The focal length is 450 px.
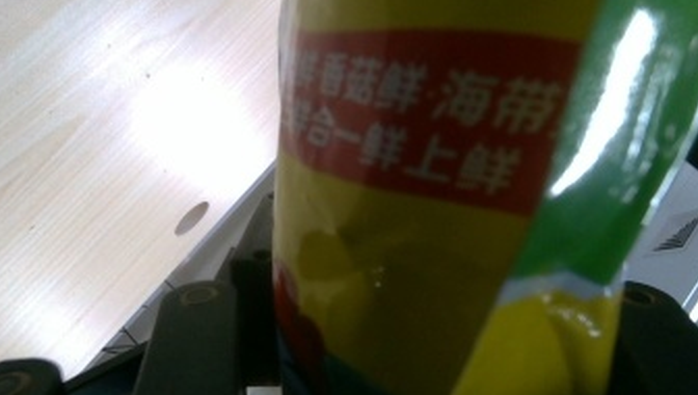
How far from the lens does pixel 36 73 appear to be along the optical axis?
0.721 ft

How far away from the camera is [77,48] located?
228mm

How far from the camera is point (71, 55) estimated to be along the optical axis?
228mm

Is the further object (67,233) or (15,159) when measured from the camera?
(67,233)

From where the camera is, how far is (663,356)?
0.200ft

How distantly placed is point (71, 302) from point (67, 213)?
0.15 metres

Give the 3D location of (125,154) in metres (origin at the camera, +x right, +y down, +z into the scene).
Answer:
(-0.165, -0.032, 0.332)

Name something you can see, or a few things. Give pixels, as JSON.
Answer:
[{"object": "pouch", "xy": [428, 179]}]

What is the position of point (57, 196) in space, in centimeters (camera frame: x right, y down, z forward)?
(-19.7, -0.1, 30.2)

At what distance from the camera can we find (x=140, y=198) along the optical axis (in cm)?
40.0

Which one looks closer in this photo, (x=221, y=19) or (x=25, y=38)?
(x=25, y=38)

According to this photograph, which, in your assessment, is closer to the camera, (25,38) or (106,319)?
(25,38)

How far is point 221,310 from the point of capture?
7.1 centimetres

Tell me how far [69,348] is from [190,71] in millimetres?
327

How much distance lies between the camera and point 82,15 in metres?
0.22

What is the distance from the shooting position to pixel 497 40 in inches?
1.70

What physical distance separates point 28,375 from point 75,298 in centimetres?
43.4

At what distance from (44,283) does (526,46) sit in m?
0.43
